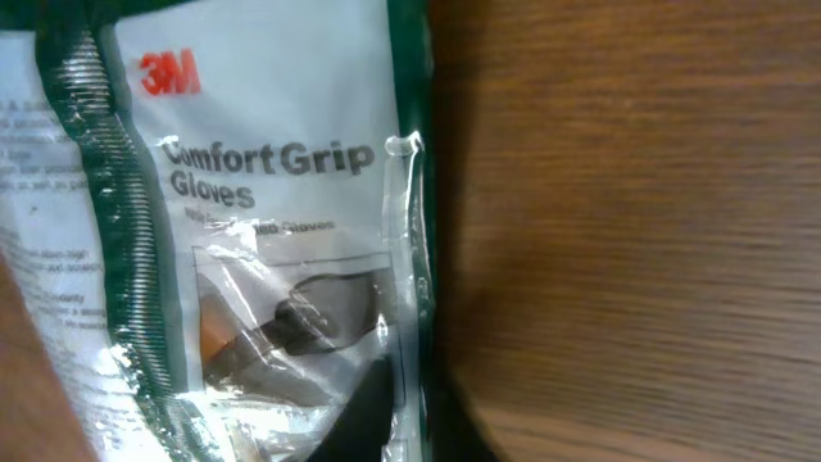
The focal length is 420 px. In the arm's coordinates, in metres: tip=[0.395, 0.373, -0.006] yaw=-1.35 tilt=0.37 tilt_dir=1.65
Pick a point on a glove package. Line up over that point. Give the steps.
Glove package: at (218, 171)
Going straight down, the gripper lands at: (405, 382)
Gap right in the image ~ -0.038 m
Gap up in the image ~ 0.047 m
Image right, in the arm's axes = (cos(yaw), sin(yaw)) = (cos(-1.35), sin(-1.35)) = (0.219, -0.976)
Image up, in the arm's axes = (-sin(yaw), cos(yaw)) = (0.976, 0.219)
Move = gap right * image right + gap up * image up = -0.038 * (0.219, -0.976) + 0.047 * (0.976, 0.219) = (0.038, 0.047) m
New position = tip + move = (0.395, 0.373) + (0.038, 0.047) = (0.433, 0.420) m
Distance to move = sqrt(0.038**2 + 0.047**2) = 0.060 m
Already lined up (within 0.02 m)? 0.060 >= 0.02, so no
